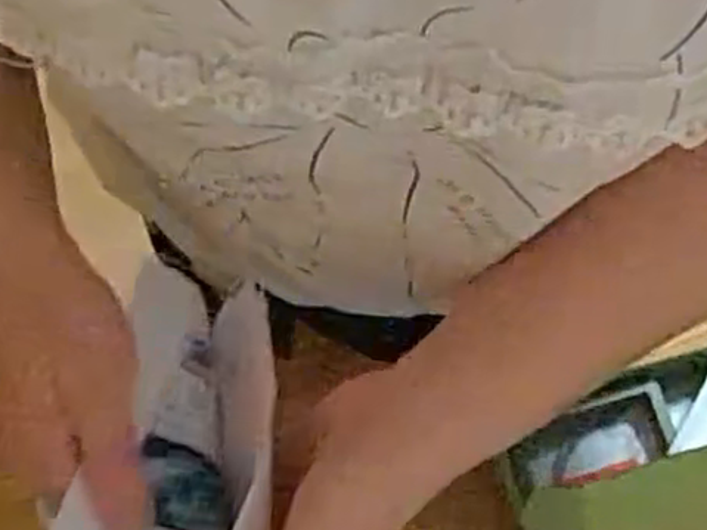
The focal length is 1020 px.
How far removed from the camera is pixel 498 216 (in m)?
0.348

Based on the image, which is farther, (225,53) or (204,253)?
(204,253)

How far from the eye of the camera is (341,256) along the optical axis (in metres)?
0.413

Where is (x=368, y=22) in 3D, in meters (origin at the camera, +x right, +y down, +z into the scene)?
(0.004, -0.065, 0.275)

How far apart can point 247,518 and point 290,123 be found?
0.133 m

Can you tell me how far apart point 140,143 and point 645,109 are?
0.171m

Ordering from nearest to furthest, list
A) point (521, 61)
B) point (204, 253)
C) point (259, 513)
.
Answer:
1. point (521, 61)
2. point (259, 513)
3. point (204, 253)

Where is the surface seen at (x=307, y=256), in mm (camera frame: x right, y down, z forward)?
(-19, -4, 423)

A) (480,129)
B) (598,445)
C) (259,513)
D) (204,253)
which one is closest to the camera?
(480,129)

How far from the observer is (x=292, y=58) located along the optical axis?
0.940ft

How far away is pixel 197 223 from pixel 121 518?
0.123 meters

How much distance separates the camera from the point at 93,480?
0.352m

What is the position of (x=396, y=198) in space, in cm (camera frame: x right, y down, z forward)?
(1.5, -2.3, 36.0)

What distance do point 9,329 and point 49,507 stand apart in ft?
0.233

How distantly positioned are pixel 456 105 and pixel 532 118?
0.88 inches

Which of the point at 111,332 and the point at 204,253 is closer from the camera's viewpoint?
the point at 111,332

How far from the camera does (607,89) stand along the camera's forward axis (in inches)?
10.94

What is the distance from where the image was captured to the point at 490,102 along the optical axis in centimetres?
29.3

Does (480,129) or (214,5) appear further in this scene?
(480,129)

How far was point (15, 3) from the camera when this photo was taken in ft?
0.961

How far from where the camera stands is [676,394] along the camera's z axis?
0.542 metres

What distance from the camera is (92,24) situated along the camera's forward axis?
29.1 centimetres

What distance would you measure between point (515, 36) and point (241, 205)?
15.8 centimetres
